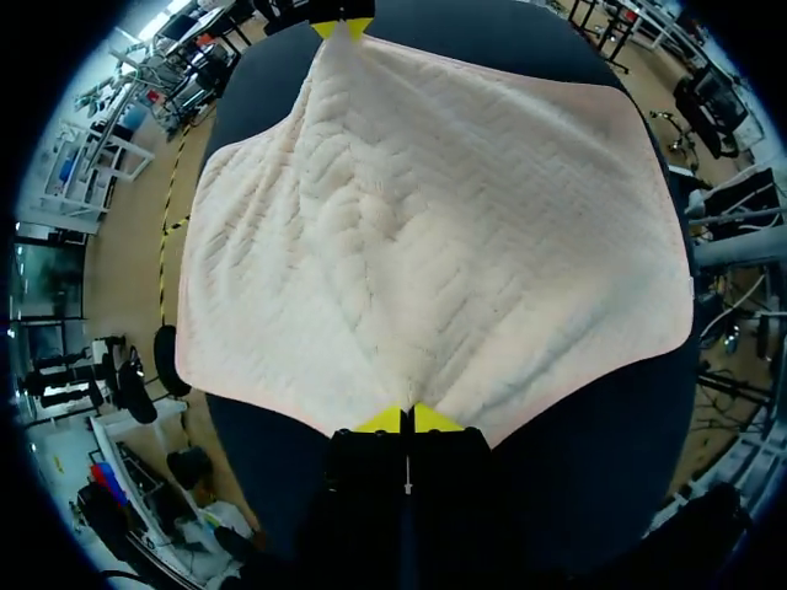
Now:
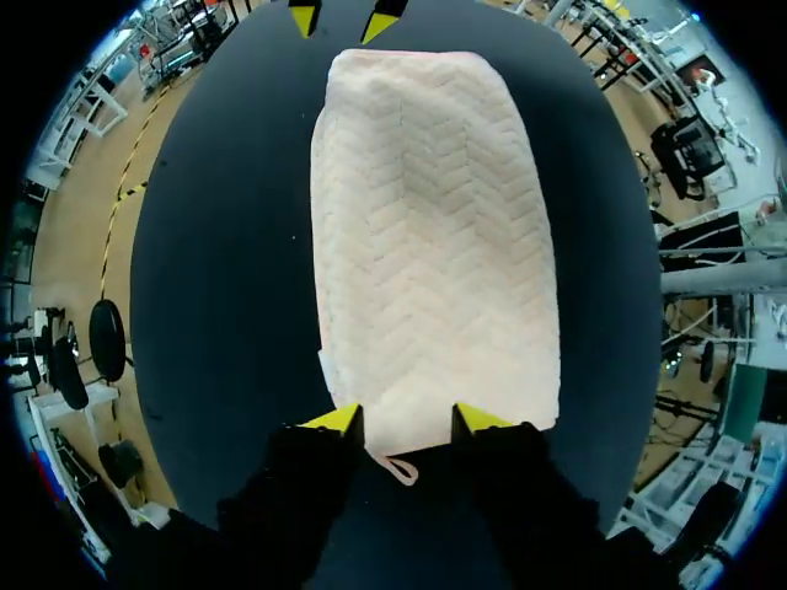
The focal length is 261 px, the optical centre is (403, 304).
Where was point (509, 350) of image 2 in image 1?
[511, 358]
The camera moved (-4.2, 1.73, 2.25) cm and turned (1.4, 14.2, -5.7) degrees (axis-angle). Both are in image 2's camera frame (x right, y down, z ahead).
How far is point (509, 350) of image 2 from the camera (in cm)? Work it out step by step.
Same point in image 1: (511, 358)
Lens distortion: too large to triangulate
Estimated depth ≈ 16.1 cm
